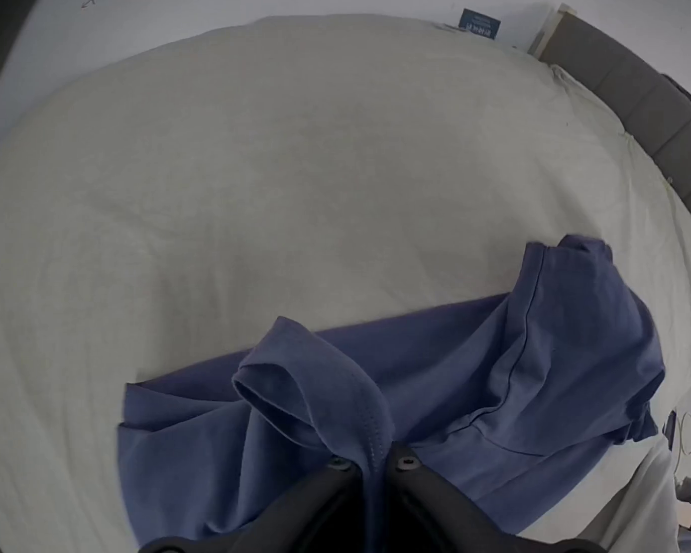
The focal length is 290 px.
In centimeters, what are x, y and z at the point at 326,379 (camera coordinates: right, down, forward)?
(-0.8, 4.0, 10.5)

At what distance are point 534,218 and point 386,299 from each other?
0.20 m

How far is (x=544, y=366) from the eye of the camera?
14.7cm

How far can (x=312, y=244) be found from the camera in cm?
20.8

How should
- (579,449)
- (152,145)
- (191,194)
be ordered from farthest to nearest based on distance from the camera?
(152,145), (191,194), (579,449)

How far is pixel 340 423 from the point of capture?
0.10m

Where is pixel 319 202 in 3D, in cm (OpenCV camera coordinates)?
(-2.1, -6.0, 22.7)

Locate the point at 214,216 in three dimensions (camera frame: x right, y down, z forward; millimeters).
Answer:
(-104, -50, 212)

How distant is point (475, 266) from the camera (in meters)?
0.22

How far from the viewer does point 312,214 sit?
221 mm

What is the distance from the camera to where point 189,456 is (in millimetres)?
120

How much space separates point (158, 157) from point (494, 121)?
0.43 metres

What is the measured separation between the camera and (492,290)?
209 millimetres

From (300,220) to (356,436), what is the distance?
6.48 inches

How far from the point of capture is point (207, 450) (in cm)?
12.2

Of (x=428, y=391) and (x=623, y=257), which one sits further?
(x=623, y=257)

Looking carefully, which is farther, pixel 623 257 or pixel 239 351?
pixel 623 257

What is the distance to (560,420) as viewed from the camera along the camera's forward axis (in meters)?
0.14

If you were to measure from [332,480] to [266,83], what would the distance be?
1.403 ft

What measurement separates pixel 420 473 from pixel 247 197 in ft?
0.73

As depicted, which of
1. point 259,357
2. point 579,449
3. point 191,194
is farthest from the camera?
point 191,194

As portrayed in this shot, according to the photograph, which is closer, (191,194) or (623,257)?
(191,194)

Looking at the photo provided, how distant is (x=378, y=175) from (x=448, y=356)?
17.1 centimetres
